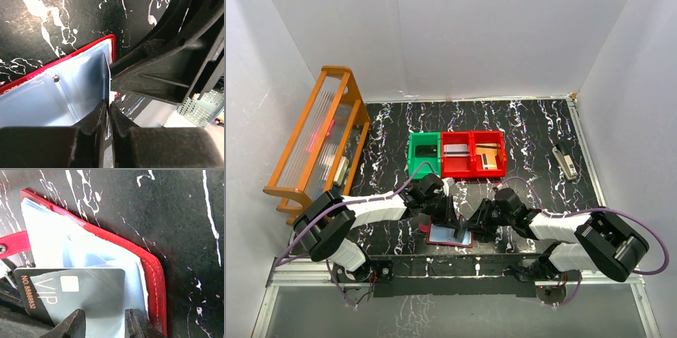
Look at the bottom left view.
**Question:** please estimate depth for point 195,304
**Answer:** Depth: 4.3 in.

**Question:** Find how much deeper point 34,235 is than point 157,281 in this image.
**Answer:** The gap is 3.9 in.

**Question:** Find the distance between point 71,269 and the camera.
**Answer:** It's roughly 5.2 in from the lens.

**Question:** How far do you reckon point 147,207 is from point 157,281?
**Answer:** 1.3 in or so.

